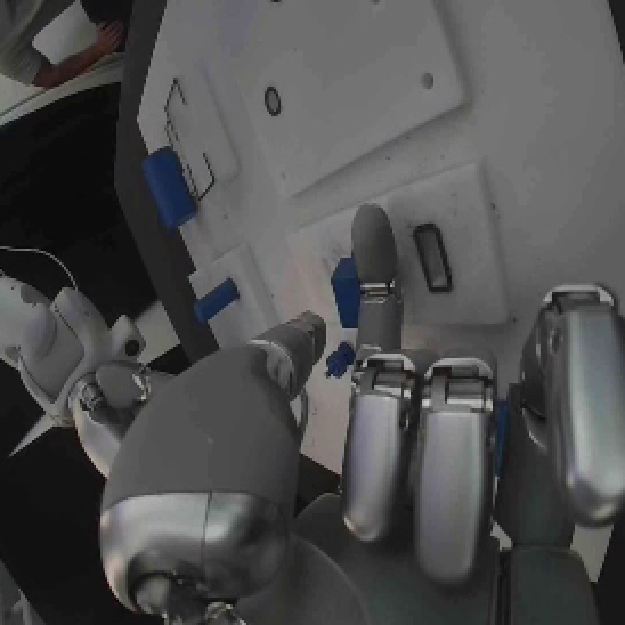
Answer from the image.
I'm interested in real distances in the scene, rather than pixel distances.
<question>Give me the direct distance from pixel (x=106, y=206) to pixel (x=409, y=272).</question>
<answer>Approx. 181.4 cm.</answer>
<question>Pixel (x=156, y=325) is it farther from camera than pixel (x=532, y=281)?</question>
<answer>Yes.</answer>
<question>Let me know the depth of pixel (x=106, y=206).</question>
<answer>Approx. 145.0 cm.</answer>
<question>From where the camera is, is pixel (x=409, y=272) the more distant one compared to pixel (x=393, y=69)?</question>
<answer>Yes.</answer>
<question>What's the distance between pixel (x=393, y=69) and pixel (x=530, y=149)?</question>
<answer>Approx. 4.9 cm.</answer>
<question>I want to know how far pixel (x=582, y=238) is from the camera.</question>
<answer>Approx. 7.3 cm.</answer>
<question>Estimate, in the real 3D scene, the distance from pixel (x=582, y=238) to pixel (x=156, y=325).</question>
<answer>Approx. 178.6 cm.</answer>
